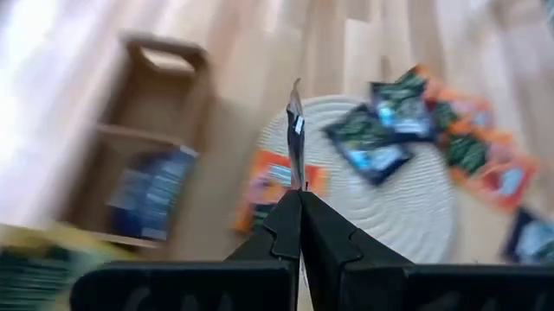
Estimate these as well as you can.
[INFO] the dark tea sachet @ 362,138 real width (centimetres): 7
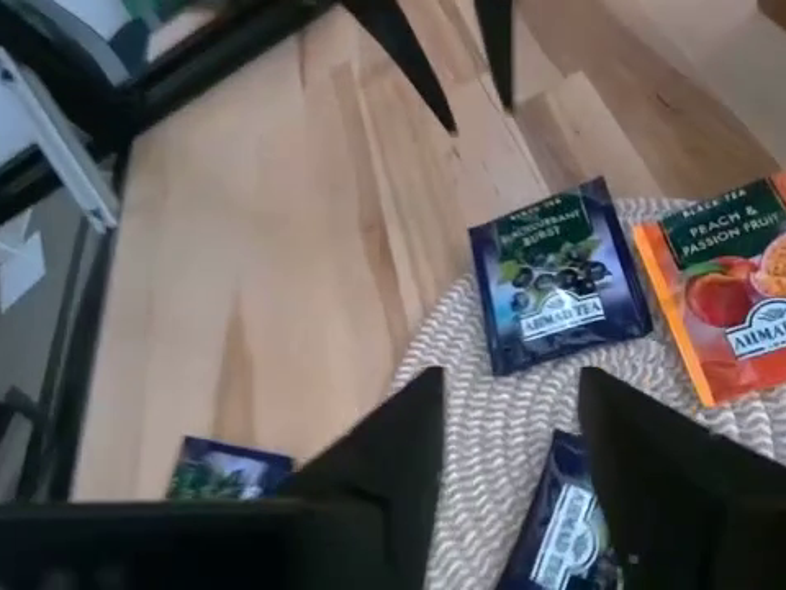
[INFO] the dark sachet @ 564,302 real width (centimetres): 7
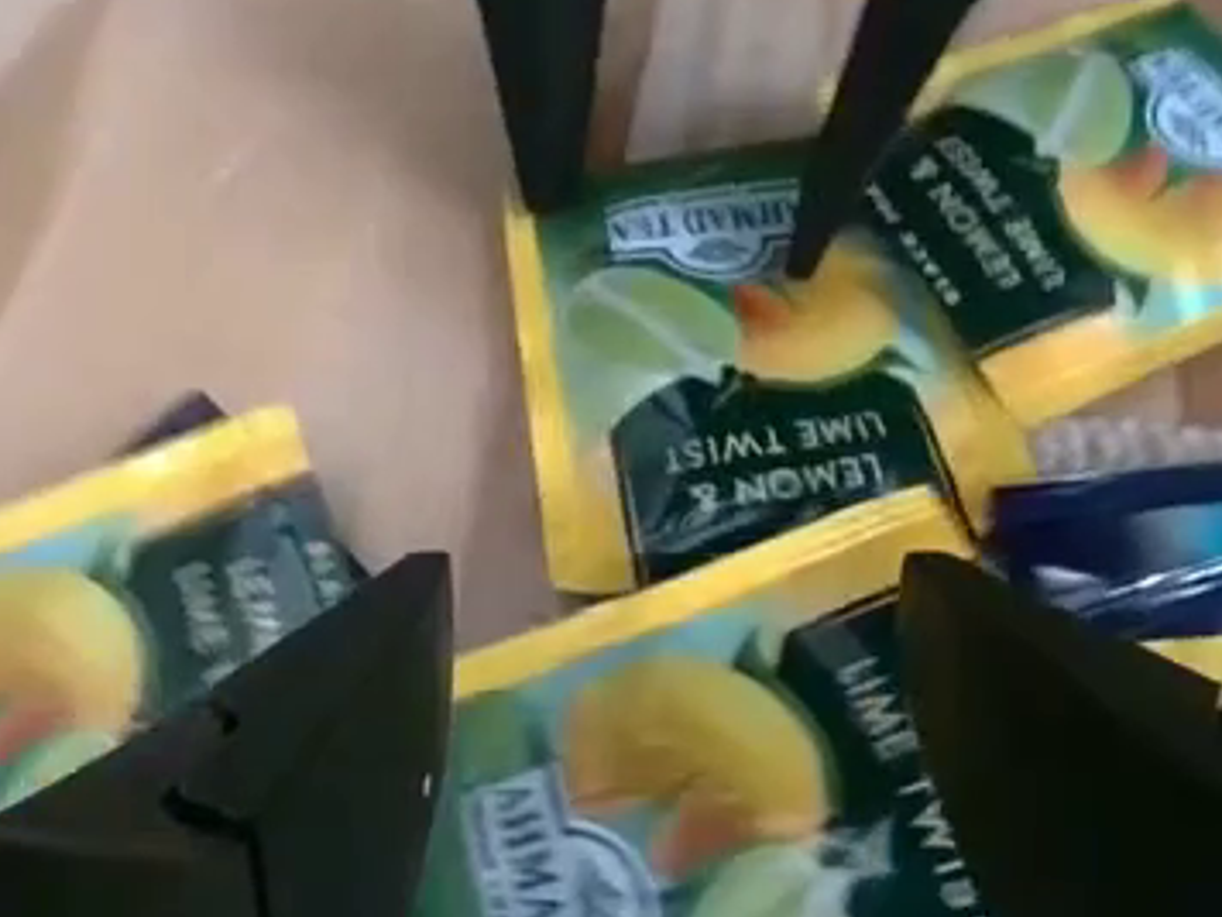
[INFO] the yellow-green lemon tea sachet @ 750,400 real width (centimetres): 6
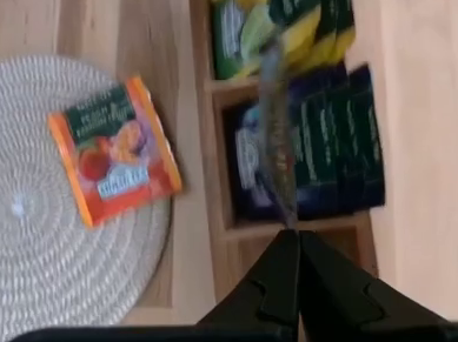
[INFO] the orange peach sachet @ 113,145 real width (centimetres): 7
